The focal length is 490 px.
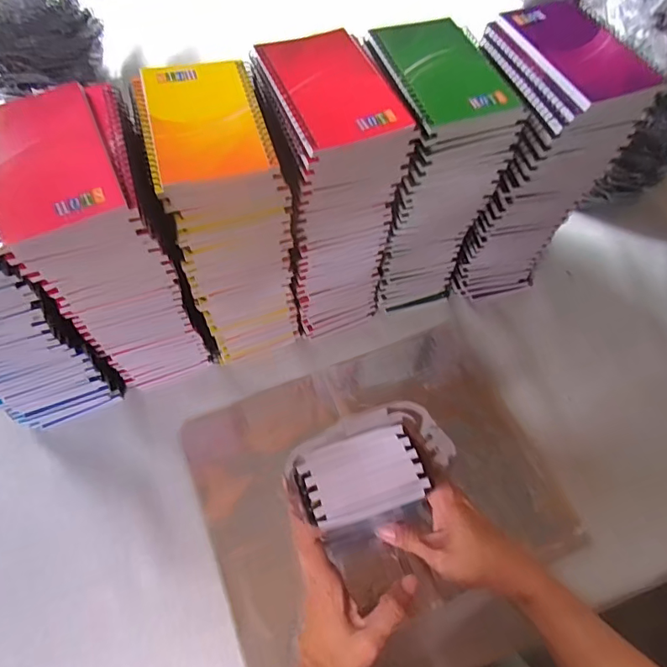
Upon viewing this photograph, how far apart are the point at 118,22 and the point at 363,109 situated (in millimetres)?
708

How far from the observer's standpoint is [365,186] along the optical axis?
0.401m

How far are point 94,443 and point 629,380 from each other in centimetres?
58.4

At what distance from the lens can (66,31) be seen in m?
0.641

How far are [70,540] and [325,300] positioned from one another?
33.7 cm

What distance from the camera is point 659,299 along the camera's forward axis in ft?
2.001

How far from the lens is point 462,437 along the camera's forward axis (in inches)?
20.54

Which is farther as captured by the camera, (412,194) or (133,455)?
(133,455)

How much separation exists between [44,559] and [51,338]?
0.702ft

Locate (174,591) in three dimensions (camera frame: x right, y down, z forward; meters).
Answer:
(-0.143, 0.233, 0.444)

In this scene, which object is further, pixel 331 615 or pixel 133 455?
pixel 133 455

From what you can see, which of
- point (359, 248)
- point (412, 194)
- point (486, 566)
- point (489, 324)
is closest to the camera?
point (486, 566)

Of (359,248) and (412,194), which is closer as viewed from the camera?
(412,194)

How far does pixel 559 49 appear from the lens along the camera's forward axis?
0.400 metres

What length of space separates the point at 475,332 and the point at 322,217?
260 millimetres

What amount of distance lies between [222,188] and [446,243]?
0.260 m

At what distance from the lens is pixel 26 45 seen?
24.92 inches

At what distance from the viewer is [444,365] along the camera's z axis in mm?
559

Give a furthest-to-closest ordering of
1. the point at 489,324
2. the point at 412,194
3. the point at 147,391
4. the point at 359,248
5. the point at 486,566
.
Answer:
the point at 489,324 > the point at 147,391 > the point at 359,248 > the point at 412,194 > the point at 486,566

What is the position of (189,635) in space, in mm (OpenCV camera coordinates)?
(-125, 262, 428)

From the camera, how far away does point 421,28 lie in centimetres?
43.4

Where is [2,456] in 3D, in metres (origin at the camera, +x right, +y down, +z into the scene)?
(-0.329, 0.122, 0.490)

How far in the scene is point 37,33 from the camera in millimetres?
631
